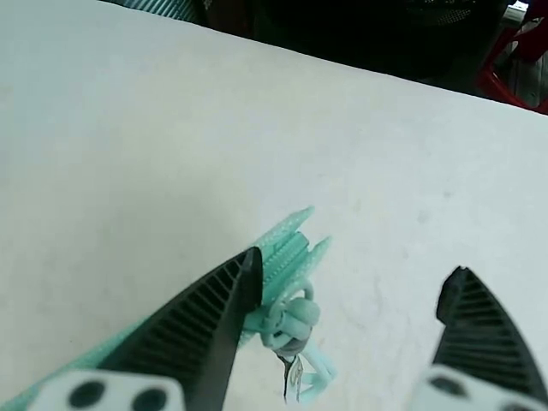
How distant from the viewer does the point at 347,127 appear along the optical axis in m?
0.347

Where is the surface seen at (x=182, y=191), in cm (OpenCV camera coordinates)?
(-8.6, -1.2, 32.9)

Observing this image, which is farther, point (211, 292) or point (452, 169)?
point (452, 169)

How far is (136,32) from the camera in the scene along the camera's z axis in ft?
1.224

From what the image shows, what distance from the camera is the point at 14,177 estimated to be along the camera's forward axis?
33.1 cm

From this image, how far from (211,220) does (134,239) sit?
0.210 ft

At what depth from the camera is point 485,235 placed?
0.320m

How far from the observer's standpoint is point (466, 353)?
0.087 meters

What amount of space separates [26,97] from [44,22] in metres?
0.083

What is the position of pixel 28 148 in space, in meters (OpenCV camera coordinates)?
(-0.223, -0.050, 0.339)

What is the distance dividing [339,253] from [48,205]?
0.246m

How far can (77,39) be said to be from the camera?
0.371 metres

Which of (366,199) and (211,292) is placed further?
(366,199)

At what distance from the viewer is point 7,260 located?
0.311 m

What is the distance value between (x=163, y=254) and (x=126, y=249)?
3.1 cm

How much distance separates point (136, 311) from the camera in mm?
301
